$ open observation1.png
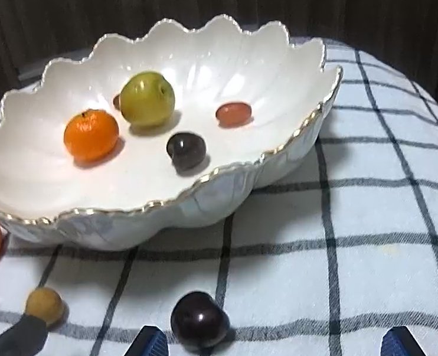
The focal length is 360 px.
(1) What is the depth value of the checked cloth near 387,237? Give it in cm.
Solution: ~19 cm
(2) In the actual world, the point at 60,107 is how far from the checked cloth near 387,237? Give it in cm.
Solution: ~31 cm
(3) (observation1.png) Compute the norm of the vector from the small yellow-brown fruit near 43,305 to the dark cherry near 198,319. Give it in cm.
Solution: ~9 cm
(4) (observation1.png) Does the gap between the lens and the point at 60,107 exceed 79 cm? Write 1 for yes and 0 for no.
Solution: 0
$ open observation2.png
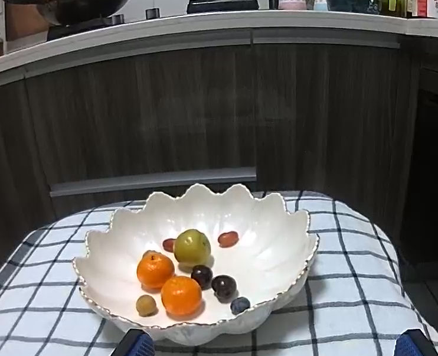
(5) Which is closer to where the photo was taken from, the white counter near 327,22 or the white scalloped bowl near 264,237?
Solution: the white scalloped bowl
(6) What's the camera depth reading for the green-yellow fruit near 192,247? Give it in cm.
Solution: ~44 cm
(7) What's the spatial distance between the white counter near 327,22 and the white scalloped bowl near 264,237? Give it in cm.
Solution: ~54 cm
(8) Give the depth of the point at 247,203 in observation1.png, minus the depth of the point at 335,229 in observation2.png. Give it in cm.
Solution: -27 cm
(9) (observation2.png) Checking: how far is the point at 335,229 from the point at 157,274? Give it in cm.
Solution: ~26 cm
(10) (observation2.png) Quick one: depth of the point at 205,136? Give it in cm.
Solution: ~89 cm
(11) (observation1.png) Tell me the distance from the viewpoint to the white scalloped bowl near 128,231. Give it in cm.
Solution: ~17 cm
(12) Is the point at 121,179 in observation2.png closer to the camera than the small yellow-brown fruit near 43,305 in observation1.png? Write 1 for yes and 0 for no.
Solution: 0
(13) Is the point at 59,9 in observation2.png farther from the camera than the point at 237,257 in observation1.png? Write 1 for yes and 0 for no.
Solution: 1
